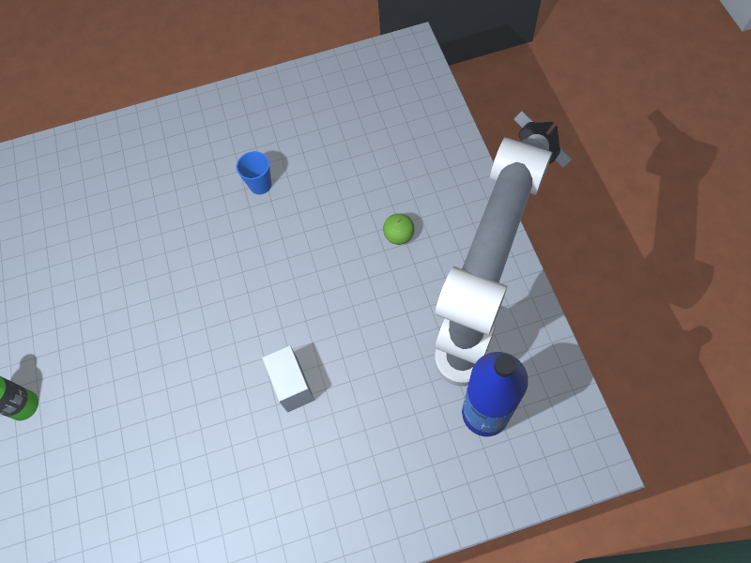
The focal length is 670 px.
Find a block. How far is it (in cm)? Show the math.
Pixel: (288, 379)
Edges: (276, 350), (299, 406)
Apparent size = sqrt((299 - 276)**2 + (406 - 350)**2) = 61 px
Actual size ~ 11.3 cm
Depth = focal length * actual size / apparent size = 670 * 11.3 / 61 = 124.1 cm
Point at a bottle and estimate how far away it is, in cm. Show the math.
Pixel: (494, 393)
Edges: (468, 382), (516, 406)
Apparent size = sqrt((516 - 468)**2 + (406 - 382)**2) = 54 px
Actual size ~ 8.0 cm
Depth = focal length * actual size / apparent size = 670 * 8.0 / 54 = 99.3 cm
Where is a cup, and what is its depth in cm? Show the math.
Pixel: (252, 169)
Edges: (251, 152), (256, 193)
Apparent size = sqrt((256 - 251)**2 + (193 - 152)**2) = 41 px
Actual size ~ 8.8 cm
Depth = focal length * actual size / apparent size = 670 * 8.8 / 41 = 143.8 cm
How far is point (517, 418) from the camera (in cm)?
124.0
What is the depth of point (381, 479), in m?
1.210
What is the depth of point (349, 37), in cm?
259.8
